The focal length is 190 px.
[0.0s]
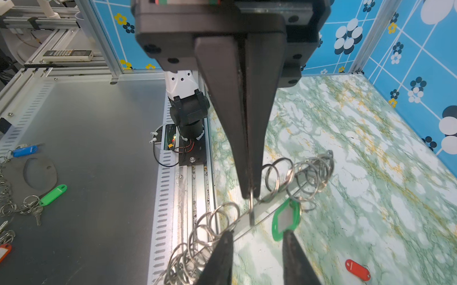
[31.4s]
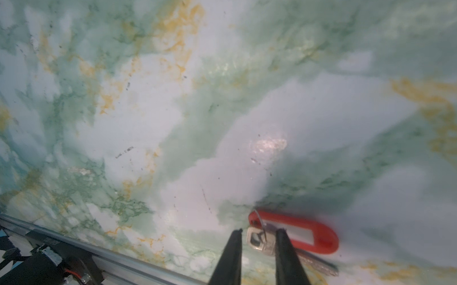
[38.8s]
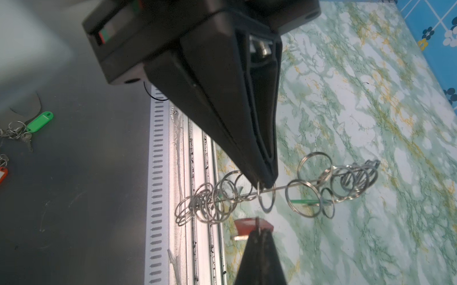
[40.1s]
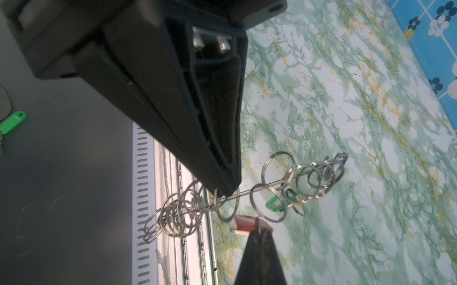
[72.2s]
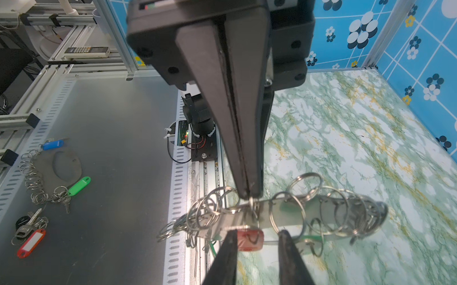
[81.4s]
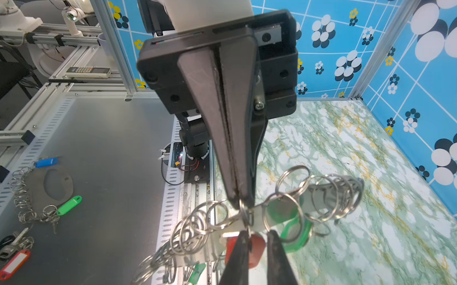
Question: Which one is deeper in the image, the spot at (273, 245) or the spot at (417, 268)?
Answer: the spot at (417, 268)

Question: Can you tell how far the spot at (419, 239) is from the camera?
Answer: 464 millimetres

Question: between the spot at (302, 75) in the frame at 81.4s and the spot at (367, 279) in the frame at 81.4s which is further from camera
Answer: the spot at (302, 75) in the frame at 81.4s

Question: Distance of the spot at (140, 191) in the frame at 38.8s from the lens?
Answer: 410 millimetres

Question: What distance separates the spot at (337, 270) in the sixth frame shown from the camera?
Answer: 433 millimetres

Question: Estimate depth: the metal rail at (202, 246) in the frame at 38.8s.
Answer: 380 millimetres

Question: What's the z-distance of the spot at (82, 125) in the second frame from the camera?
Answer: 170 millimetres

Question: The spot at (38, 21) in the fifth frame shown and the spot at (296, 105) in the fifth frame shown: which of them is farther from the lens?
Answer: the spot at (38, 21) in the fifth frame shown

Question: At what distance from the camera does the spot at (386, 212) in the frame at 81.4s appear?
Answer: 511 millimetres

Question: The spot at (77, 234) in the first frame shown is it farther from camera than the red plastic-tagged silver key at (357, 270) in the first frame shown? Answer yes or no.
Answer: yes

